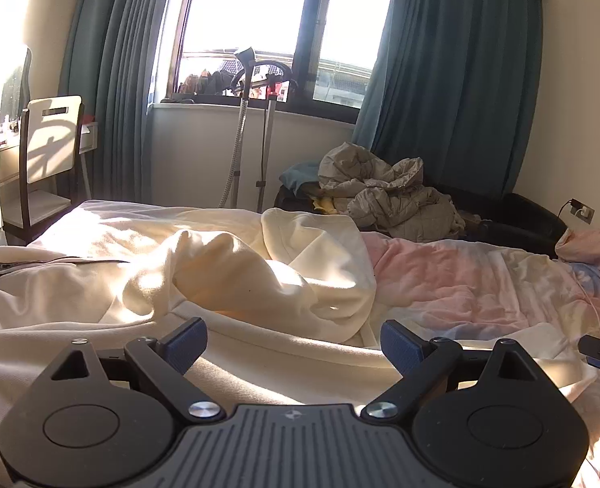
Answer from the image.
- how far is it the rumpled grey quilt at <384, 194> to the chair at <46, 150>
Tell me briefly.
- roughly 1.441 m
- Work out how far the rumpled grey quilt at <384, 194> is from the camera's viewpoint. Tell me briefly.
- 1.240 m from the camera.
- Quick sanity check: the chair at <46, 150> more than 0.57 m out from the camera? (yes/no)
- yes
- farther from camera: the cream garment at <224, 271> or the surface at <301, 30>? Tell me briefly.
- That's the surface at <301, 30>.
